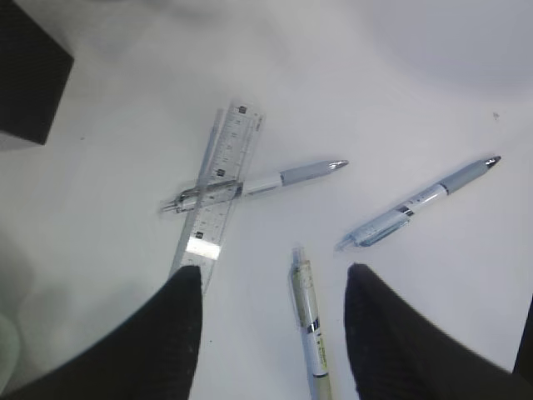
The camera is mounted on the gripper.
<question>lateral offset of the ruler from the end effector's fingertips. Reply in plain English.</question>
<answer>29 mm left.</answer>
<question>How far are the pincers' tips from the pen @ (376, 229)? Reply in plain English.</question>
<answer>I estimate 215 mm.</answer>
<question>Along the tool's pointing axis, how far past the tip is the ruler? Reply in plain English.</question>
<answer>Still 218 mm.</answer>
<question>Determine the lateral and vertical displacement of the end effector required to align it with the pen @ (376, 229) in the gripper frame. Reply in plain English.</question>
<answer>Go 82 mm right and 73 mm down.</answer>
